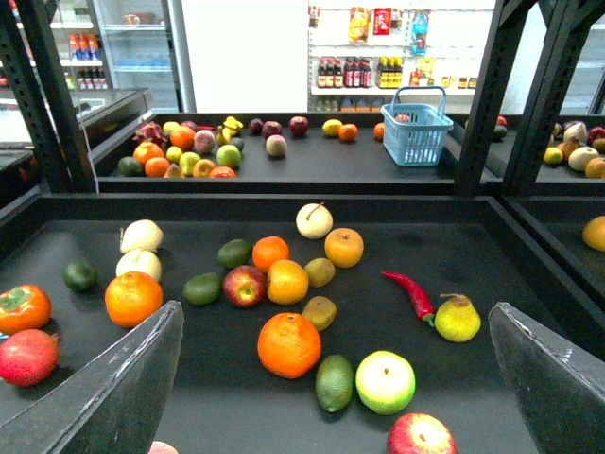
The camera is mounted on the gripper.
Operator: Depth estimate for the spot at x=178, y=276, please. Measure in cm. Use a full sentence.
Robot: From where the picture was taken, the spot at x=178, y=276 is about 81.5 centimetres away.
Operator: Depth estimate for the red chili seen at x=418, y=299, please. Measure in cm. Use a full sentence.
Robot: From where the picture was taken, the red chili seen at x=418, y=299 is about 72.2 centimetres away.
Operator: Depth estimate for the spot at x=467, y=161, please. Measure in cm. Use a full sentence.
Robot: From where the picture was taken, the spot at x=467, y=161 is about 101.4 centimetres away.
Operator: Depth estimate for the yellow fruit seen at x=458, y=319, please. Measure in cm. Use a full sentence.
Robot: From where the picture was taken, the yellow fruit seen at x=458, y=319 is about 64.1 centimetres away.
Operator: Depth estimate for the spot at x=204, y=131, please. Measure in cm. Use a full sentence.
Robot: From where the picture was taken, the spot at x=204, y=131 is about 145.4 centimetres away.
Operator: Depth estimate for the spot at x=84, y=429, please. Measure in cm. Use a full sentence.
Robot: From where the picture was taken, the spot at x=84, y=429 is about 6.2 centimetres away.
